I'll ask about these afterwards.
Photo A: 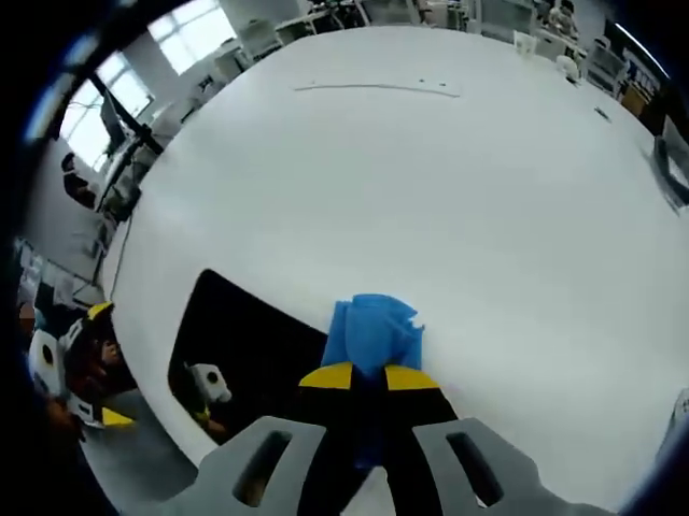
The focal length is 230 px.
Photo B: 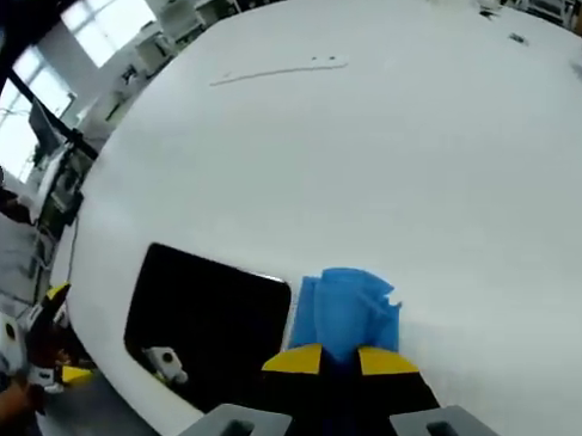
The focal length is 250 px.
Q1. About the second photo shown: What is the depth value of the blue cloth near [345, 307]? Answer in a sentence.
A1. The blue cloth near [345, 307] is at a depth of 10.4 centimeters.

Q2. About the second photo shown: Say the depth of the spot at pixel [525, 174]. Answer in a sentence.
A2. In camera coordinates, the spot at pixel [525, 174] has a depth of 17.8 centimeters.

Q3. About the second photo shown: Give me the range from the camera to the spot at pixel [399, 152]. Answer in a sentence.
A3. Measured from the camera, the spot at pixel [399, 152] is 24.3 centimeters away.

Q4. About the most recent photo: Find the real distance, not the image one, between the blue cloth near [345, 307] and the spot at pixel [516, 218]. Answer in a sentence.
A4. The distance from the blue cloth near [345, 307] to the spot at pixel [516, 218] is 20.2 centimeters.

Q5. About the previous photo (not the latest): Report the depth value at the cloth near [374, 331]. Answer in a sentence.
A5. The camera depth at the cloth near [374, 331] is 10.8 centimeters.

